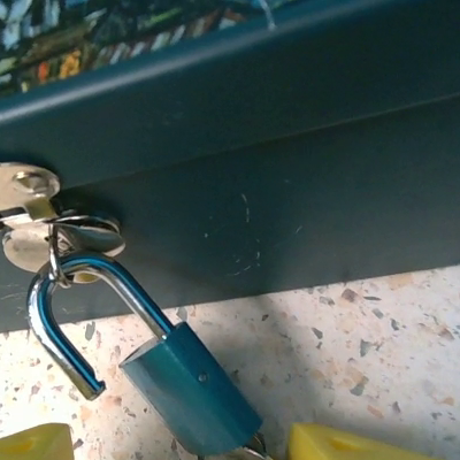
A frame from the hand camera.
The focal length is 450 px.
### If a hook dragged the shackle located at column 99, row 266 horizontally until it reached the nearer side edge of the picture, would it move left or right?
Left

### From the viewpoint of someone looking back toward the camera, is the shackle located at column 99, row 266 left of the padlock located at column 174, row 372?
No

